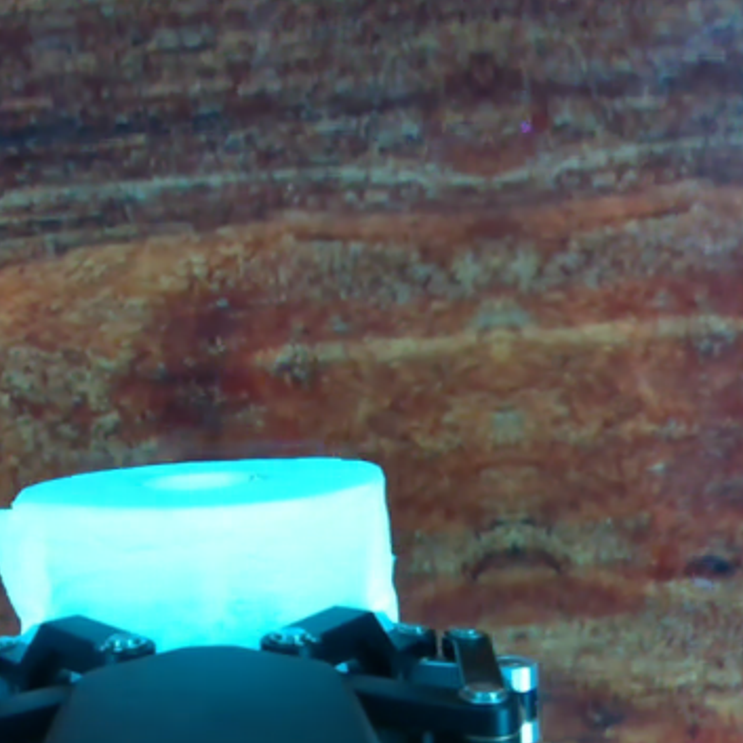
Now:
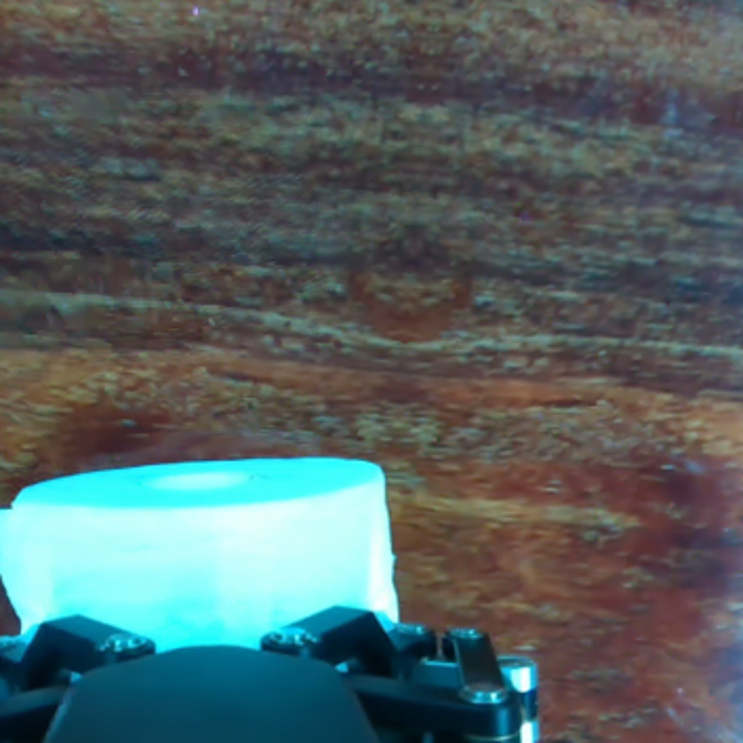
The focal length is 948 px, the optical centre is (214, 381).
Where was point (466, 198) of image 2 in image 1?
[529, 18]
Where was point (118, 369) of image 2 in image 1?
[205, 250]
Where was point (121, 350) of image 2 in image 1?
[204, 230]
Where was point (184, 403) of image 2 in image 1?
[275, 274]
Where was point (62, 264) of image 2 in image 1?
[131, 150]
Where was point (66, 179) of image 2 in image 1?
[121, 61]
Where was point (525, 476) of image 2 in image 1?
[630, 294]
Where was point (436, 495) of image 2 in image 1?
[544, 328]
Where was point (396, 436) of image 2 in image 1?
[495, 274]
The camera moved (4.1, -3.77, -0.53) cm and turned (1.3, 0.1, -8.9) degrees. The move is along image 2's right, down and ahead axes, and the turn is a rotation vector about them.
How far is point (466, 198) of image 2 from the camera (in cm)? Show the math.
Match in image 1: (529, 18)
Lens distortion: small
Corrected for the turn = (529, 18) rotated by (-1.3, -0.1, 8.9) degrees = (575, 95)
Parallax in x = 575 - 466 = 109 px
Pixels from centre = 575 - 214 = 361 px
Depth = (focal length · move right - pixels from centre · move ahead) / parallax = (948 · 4.1 - 361 · (-0.53)) / 109 = (3886.8 - (-191.33)) / 109 = 4078.13 / 109 = 37.4 cm
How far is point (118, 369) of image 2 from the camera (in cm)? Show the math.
Match in image 1: (205, 250)
Lens distortion: small
Corrected for the turn = (205, 250) rotated by (-1.3, -0.1, 8.9) degrees = (222, 272)
Parallax in x = 222 - 118 = 104 px
Pixels from centre = 222 - 214 = 8 px
Depth = (focal length · move right - pixels from centre · move ahead) / parallax = (948 · 4.1 - 8 · (-0.53)) / 104 = (3886.8 - (-4.24)) / 104 = 3891.04 / 104 = 37.4 cm
